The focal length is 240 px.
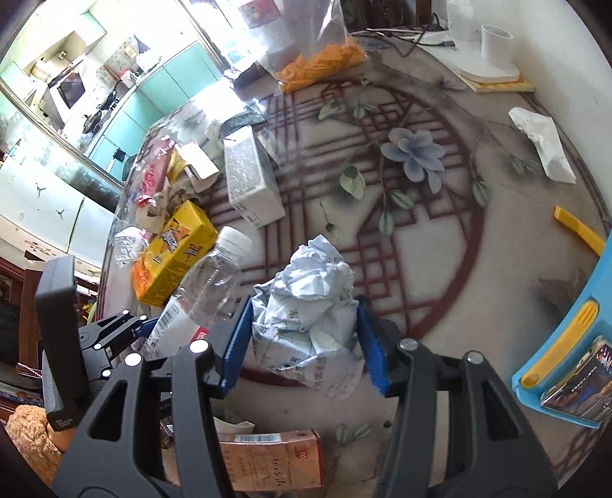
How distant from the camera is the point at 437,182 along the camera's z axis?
0.657 ft

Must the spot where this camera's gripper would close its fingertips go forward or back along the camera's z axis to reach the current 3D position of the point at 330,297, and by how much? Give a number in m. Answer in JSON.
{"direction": "back", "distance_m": 0.026}

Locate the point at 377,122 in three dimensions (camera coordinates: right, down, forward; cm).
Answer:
(8.9, -14.5, 25.5)

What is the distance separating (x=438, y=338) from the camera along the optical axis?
0.152 m

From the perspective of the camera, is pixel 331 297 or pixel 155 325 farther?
pixel 155 325

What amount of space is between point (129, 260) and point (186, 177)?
15.6 centimetres

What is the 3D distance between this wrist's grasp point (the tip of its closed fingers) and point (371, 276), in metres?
0.083

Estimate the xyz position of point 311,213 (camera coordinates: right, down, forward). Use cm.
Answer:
(0.6, -2.6, 23.5)

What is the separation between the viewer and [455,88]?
0.238 meters

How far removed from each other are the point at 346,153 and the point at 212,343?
0.766 ft

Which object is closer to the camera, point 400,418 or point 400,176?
point 400,418

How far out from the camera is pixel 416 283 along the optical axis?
0.575 feet

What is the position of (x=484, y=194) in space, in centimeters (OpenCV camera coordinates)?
(17.5, -4.4, 17.8)

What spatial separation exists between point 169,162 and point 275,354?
0.276m

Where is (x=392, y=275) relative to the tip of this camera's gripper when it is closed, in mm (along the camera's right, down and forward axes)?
(72, -7, 56)

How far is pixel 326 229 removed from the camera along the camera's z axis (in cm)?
22.3

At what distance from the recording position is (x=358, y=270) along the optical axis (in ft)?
0.647

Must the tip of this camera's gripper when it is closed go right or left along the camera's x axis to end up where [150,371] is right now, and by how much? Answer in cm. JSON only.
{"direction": "left", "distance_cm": 5.8}

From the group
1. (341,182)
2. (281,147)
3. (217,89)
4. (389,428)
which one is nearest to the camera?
(389,428)

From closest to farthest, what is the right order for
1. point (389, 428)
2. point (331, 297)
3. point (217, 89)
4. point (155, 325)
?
point (331, 297) < point (389, 428) < point (155, 325) < point (217, 89)

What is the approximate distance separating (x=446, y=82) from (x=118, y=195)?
2.163m

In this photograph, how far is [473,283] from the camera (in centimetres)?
15.7

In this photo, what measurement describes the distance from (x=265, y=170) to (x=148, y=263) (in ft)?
0.603

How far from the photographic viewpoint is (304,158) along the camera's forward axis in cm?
26.9

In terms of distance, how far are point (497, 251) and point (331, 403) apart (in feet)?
0.635

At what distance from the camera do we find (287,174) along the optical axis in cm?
26.8
